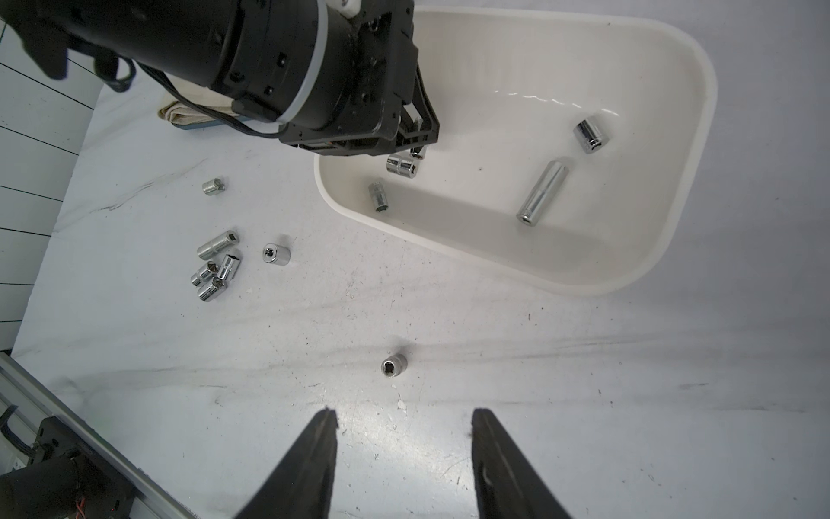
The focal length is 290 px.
In the approach direction, what's the distance between the fingertips and the small socket near (x=275, y=254)? Answer in inches. Number only.
Answer: 8.1
How far across, left or right, is the small socket near (x=275, y=254) from the jaws? Answer in inches. Number only. Use signs: + is left.
Answer: +5.3
